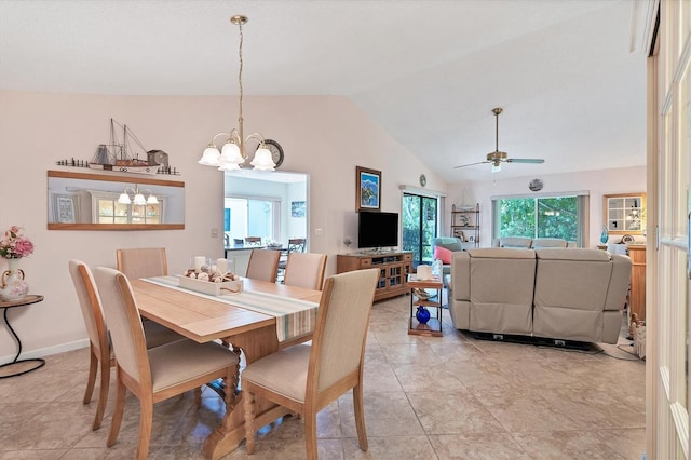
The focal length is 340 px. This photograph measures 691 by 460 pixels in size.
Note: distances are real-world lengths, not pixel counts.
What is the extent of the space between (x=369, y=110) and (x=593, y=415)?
4655 millimetres

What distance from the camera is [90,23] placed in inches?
86.5

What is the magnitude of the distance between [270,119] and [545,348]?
407cm

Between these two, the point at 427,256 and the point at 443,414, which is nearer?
the point at 443,414

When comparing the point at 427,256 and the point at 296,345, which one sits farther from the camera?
the point at 427,256

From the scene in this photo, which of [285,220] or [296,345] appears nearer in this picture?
[296,345]

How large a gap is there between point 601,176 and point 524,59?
13.8 ft

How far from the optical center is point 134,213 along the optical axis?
352 cm

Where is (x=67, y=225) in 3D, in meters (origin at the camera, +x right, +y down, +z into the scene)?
(-2.60, -0.05, 3.17)

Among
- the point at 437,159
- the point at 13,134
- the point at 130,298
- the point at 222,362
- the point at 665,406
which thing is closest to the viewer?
the point at 665,406

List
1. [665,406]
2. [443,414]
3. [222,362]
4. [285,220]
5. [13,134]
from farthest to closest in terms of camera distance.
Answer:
[285,220], [13,134], [443,414], [222,362], [665,406]

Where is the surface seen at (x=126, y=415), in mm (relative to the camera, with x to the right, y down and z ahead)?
(-1378, 1167, 2135)

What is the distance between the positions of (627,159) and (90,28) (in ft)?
25.8

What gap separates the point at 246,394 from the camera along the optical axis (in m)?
1.76

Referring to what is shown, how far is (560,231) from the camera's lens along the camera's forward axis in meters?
7.27

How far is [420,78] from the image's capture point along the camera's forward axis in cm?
432

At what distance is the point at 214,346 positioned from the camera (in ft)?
6.56

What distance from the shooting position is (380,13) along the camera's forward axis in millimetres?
2621

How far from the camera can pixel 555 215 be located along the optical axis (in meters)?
7.32

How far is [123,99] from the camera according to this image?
3426mm

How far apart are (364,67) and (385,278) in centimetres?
305

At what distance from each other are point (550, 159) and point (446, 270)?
3.14 meters

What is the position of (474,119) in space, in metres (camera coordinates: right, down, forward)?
(2.00, -1.71, 5.25)
